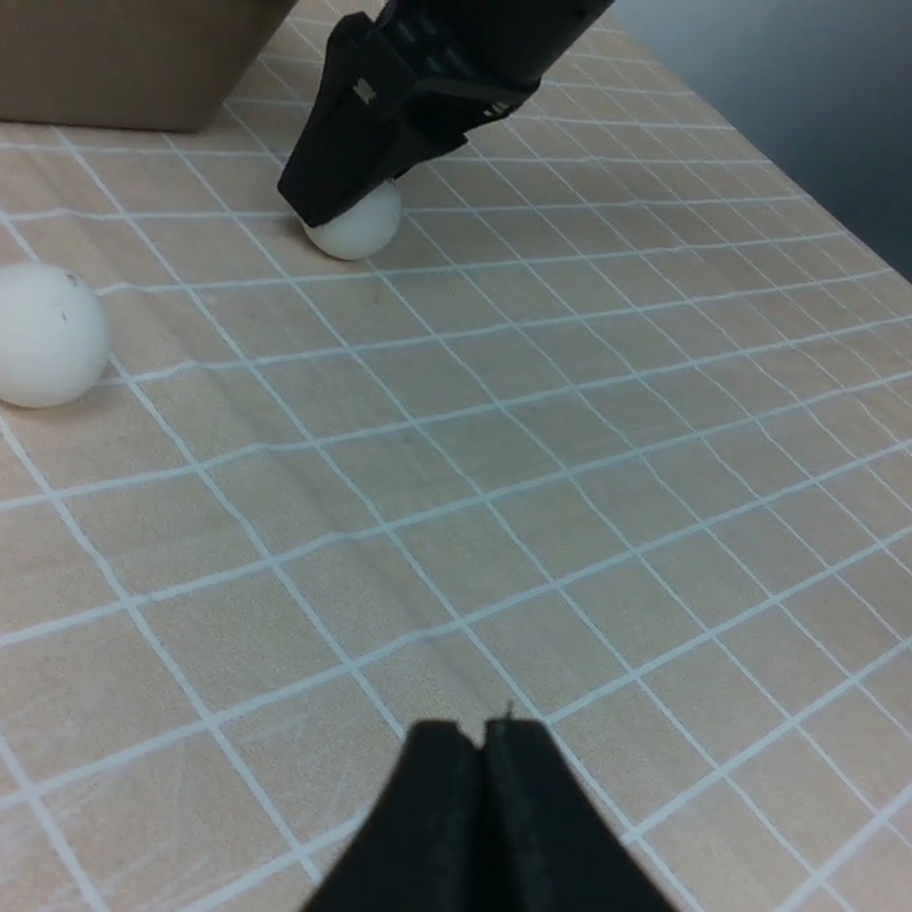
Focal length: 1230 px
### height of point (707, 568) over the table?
0 millimetres

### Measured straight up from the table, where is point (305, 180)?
32 millimetres

